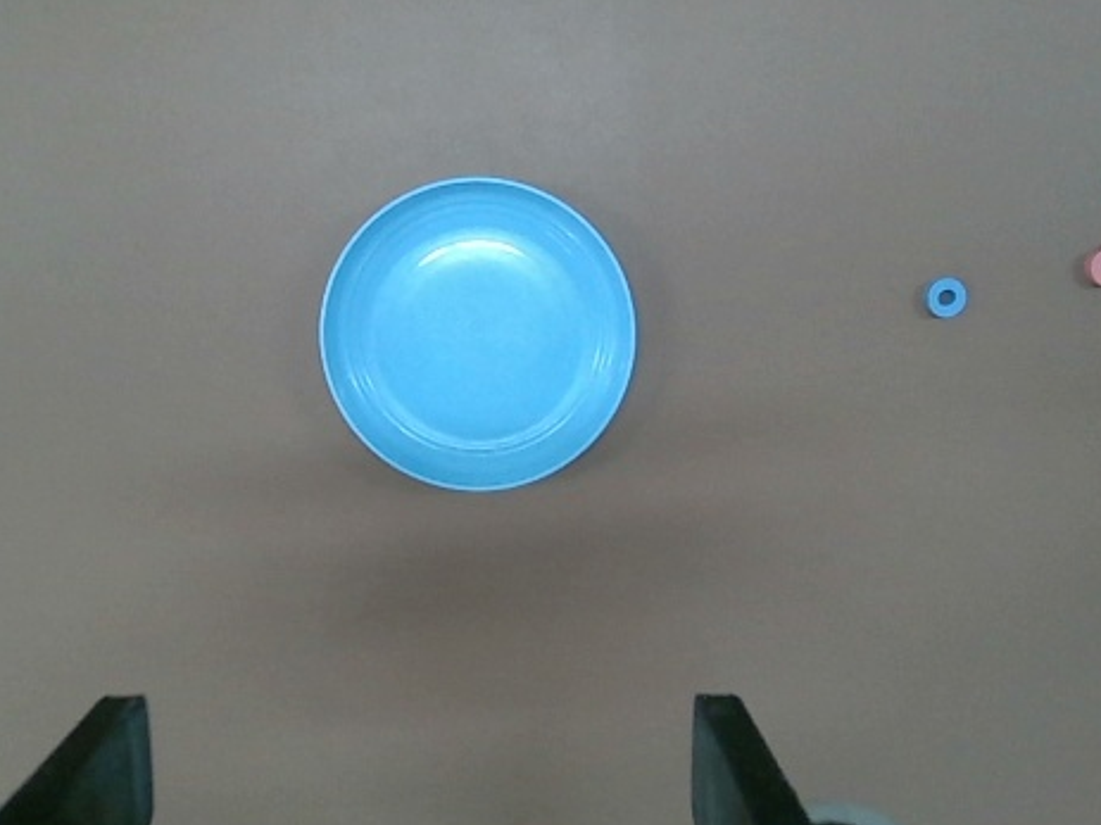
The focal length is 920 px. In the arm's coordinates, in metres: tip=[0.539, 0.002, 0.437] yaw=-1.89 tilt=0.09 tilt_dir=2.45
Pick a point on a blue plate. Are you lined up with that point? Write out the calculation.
Blue plate: pixel (479, 310)
Spot straight below the gripper: (490, 345)
Error right in the image ≈ -0.008 m
Error up in the image ≈ 0.023 m
Image right, in the arm's axes = (cos(yaw), sin(yaw)) = (cos(-1.89), sin(-1.89)) = (-0.314, -0.949)
Image up, in the arm's axes = (-sin(yaw), cos(yaw)) = (0.949, -0.314)
Move = error right · image right + error up · image up = -0.008 · (-0.314, -0.949) + 0.023 · (0.949, -0.314) = (0.024, 0.000) m
New position = tip + move = (0.539, 0.002) + (0.024, 0.000) = (0.563, 0.002) m
Length of the move = √(0.024² + 0.000²) = 0.024 m
Lined up (within 0.02 m)? 0.024 ≥ 0.02, so no
